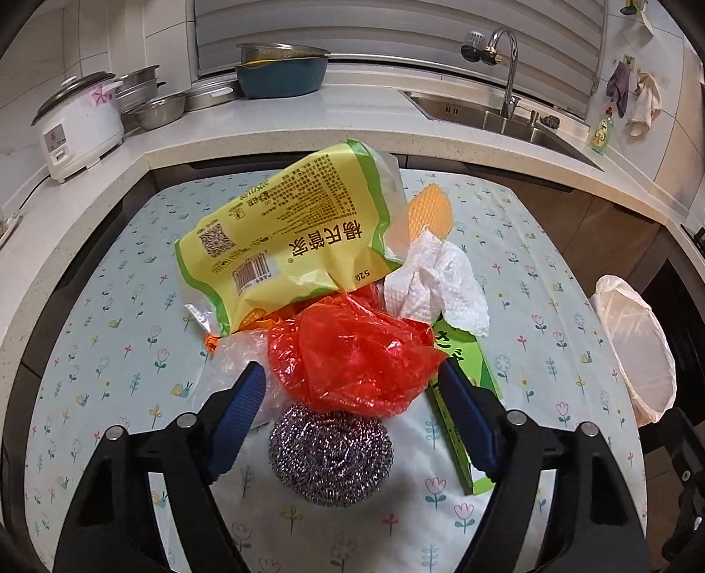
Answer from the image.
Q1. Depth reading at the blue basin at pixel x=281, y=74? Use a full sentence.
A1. The camera sees the blue basin at pixel x=281, y=74 at a depth of 0.547 metres.

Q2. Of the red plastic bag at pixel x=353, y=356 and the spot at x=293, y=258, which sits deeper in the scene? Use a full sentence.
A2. Of the pair the red plastic bag at pixel x=353, y=356 and the spot at x=293, y=258, the one farther out is the spot at x=293, y=258.

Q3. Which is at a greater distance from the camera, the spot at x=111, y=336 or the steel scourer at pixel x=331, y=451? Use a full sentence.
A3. Of the spot at x=111, y=336 and the steel scourer at pixel x=331, y=451, the more remote from the camera is the spot at x=111, y=336.

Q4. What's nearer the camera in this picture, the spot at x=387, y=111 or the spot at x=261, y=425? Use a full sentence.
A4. Between the spot at x=261, y=425 and the spot at x=387, y=111, the nearer to the camera turns out to be the spot at x=261, y=425.

